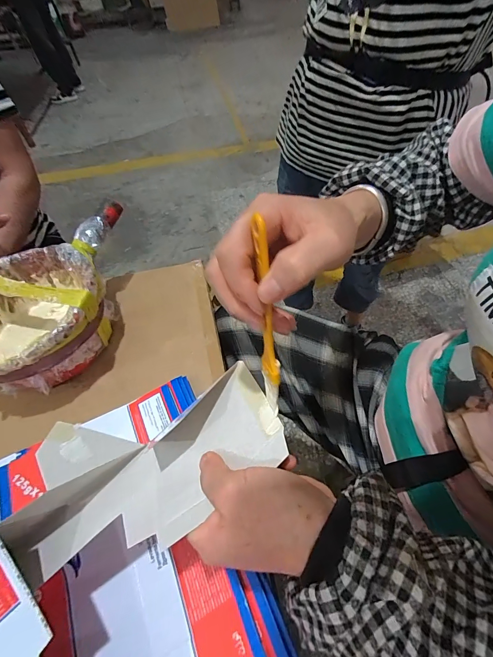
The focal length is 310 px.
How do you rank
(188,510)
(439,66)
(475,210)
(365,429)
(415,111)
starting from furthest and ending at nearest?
1. (415,111)
2. (439,66)
3. (365,429)
4. (475,210)
5. (188,510)

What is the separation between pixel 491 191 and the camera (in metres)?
0.241

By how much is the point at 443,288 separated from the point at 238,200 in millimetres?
1332

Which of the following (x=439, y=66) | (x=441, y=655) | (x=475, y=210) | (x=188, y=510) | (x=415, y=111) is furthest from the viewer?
(x=415, y=111)

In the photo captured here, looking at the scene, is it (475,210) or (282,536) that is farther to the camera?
(475,210)

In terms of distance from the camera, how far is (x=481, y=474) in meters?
0.235

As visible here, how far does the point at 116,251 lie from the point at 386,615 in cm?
189.4

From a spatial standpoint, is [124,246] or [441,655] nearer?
[441,655]

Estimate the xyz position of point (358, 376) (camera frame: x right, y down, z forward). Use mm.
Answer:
(151, 63, 413)

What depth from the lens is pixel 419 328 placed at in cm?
130.5

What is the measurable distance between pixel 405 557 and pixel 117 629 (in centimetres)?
28.5

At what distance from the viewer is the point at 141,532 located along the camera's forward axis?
0.756 feet

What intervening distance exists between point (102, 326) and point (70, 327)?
0.223ft

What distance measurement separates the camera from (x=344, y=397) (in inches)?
16.64

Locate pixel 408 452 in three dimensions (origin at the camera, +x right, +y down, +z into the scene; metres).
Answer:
(0.161, 0.122, 0.305)

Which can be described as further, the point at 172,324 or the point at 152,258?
the point at 152,258

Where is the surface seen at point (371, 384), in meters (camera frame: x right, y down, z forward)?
(0.165, 0.072, 0.404)

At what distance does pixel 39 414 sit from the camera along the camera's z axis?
0.431m

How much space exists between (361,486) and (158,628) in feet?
0.815

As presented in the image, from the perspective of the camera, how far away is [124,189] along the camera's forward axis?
228.5cm

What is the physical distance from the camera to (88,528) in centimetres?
26.5

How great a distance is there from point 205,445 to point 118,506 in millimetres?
83

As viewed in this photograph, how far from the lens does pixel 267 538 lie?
0.174m
